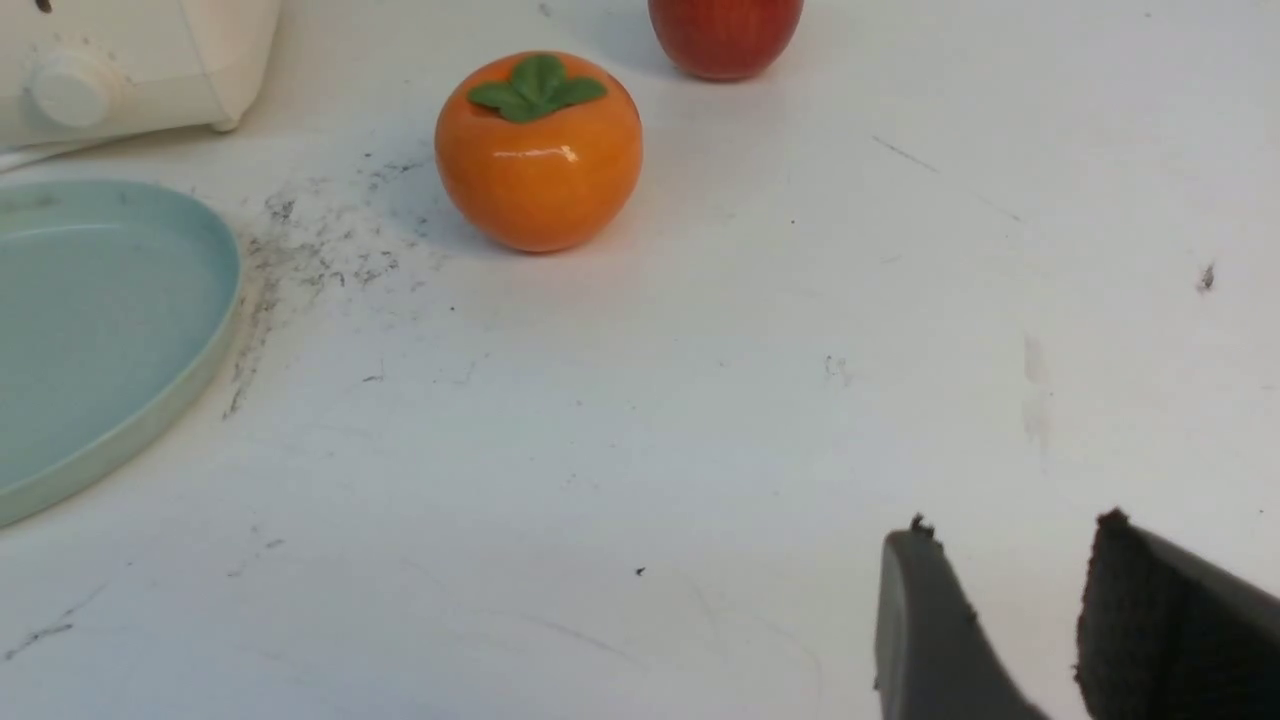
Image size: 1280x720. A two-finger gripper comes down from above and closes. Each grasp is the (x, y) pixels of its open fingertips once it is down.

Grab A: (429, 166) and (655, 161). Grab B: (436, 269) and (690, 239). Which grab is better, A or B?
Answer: A

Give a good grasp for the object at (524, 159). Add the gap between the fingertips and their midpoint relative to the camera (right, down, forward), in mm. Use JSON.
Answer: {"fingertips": [[427, 176], [653, 151]], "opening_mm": 90, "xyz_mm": [-47, -85, 360]}

